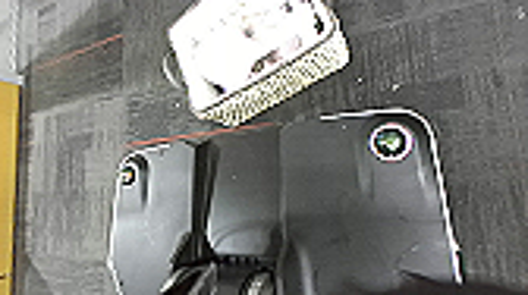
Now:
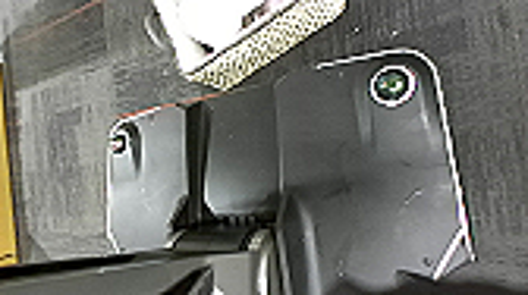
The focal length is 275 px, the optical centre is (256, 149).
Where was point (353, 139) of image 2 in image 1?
[353, 190]
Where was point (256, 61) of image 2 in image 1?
[263, 103]
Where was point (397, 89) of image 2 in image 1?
[395, 146]
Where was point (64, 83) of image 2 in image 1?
[79, 108]
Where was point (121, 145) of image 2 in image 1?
[130, 177]
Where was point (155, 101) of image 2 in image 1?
[165, 133]
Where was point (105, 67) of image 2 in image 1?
[119, 97]
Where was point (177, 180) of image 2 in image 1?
[181, 216]
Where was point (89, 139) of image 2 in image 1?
[98, 164]
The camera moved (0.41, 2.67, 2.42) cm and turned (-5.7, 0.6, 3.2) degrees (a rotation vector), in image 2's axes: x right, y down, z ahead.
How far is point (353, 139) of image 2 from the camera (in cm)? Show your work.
In image 1: (353, 190)
Lens distortion: small
Without the rotation = (353, 190) rotated by (5.7, -0.6, -3.2) degrees = (350, 157)
Shift in y = 157 − 139 = 18 px
Pixels from centre = 157 − 149 = 8 px
Depth = (focal length × move down − pixels from centre × move ahead) ÷ shift = (275 × 2.67 − 8 × 2.42) ÷ 18 = (734.25 − 19.36) ÷ 18 = 714.89 ÷ 18 = 39.7 cm
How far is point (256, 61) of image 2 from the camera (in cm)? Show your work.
In image 1: (263, 103)
Lens distortion: small
Without the rotation = (263, 103) rotated by (5.7, -0.6, -3.2) degrees = (257, 74)
Shift in y = 74 − 61 = 13 px
Pixels from centre = 74 − 149 = -75 px
Depth = (focal length × move down − pixels from centre × move ahead) ÷ shift = (275 × 2.67 − (-75) × 2.42) ÷ 13 = (734.25 − (-181.5)) ÷ 13 = 915.75 ÷ 13 = 70.4 cm
